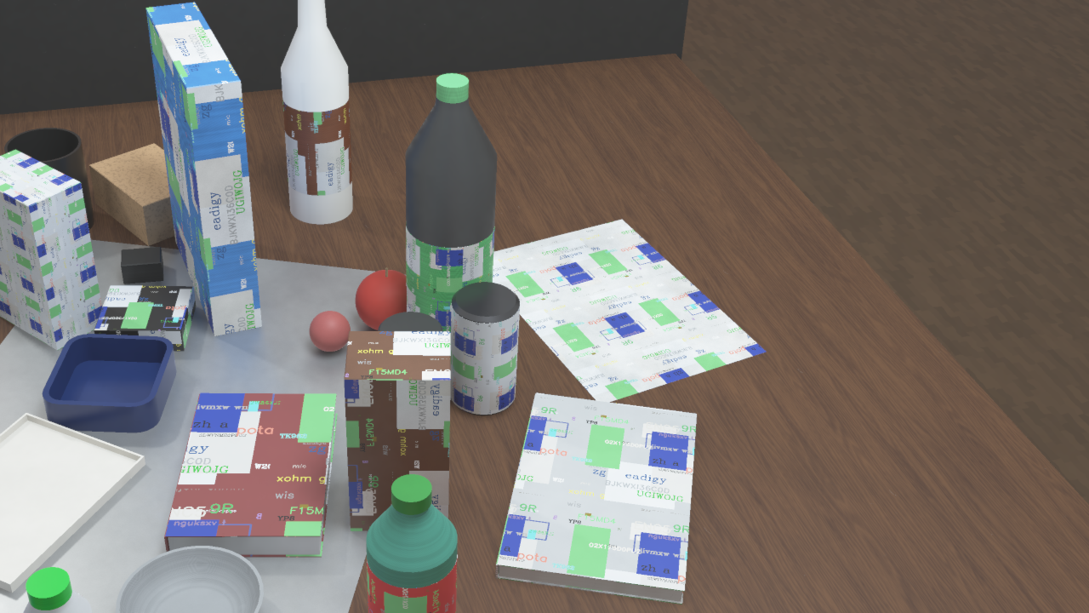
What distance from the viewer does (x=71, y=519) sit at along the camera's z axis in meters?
1.171

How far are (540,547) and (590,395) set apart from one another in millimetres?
240

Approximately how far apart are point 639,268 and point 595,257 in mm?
55

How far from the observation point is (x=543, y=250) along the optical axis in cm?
157.3

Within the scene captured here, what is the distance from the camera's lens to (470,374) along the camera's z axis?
4.227ft

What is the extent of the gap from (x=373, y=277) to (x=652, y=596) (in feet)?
1.545

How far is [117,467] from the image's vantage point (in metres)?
1.228

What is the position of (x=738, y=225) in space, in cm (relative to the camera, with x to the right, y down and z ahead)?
(24.1, -10.1, 164.5)

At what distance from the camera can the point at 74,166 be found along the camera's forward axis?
150.0 centimetres

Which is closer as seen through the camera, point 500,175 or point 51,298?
point 51,298

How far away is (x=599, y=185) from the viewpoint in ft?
5.600

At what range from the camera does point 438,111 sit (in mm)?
1234

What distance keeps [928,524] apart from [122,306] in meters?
0.840

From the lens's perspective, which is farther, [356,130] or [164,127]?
[356,130]

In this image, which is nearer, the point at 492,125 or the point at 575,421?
the point at 575,421

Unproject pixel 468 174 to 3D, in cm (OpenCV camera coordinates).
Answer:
(-7.1, -12.3, 124.2)

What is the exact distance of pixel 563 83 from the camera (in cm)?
194.4

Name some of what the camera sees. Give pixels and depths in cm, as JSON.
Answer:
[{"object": "bottle", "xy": [448, 203], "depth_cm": 125.4}, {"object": "can", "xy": [484, 347], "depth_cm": 126.7}]
